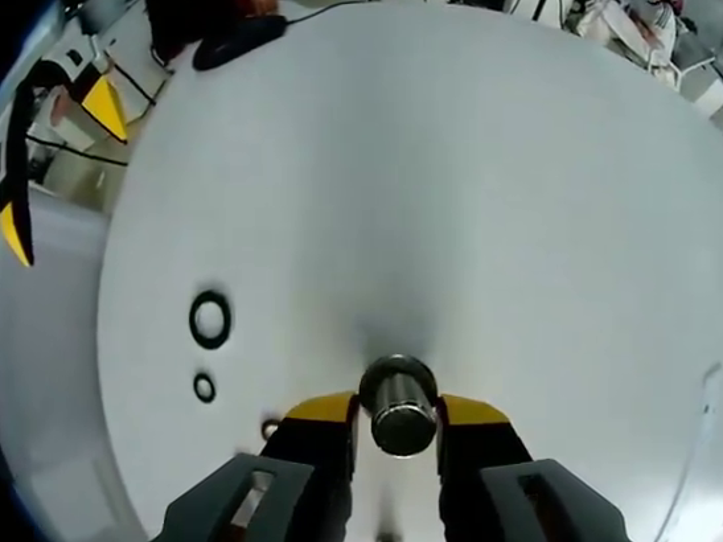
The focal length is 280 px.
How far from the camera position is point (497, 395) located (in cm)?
12.4

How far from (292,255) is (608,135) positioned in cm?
27.1

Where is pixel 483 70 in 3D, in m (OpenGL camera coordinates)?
(0.095, 0.166, -0.171)

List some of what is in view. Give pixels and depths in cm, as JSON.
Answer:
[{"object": "large bolt", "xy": [402, 406], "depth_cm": 7.0}]

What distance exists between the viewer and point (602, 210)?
5.39 inches

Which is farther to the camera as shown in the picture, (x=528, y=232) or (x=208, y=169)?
(x=208, y=169)

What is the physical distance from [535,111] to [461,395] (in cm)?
20.6

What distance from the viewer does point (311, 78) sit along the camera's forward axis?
7.24 inches

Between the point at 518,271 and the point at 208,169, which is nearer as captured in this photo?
the point at 518,271

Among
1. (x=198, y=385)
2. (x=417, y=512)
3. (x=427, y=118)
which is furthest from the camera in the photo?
(x=427, y=118)

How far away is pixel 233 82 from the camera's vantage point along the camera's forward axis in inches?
7.77

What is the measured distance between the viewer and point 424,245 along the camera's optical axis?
145 millimetres

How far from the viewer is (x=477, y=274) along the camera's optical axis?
0.139 m

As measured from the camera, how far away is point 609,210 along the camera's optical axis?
136mm

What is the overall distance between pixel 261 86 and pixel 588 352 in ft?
1.012

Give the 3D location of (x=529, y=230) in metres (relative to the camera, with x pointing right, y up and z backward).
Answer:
(0.096, 0.024, -0.140)

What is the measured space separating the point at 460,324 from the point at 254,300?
0.367 feet

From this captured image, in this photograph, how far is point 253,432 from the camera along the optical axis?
0.133m
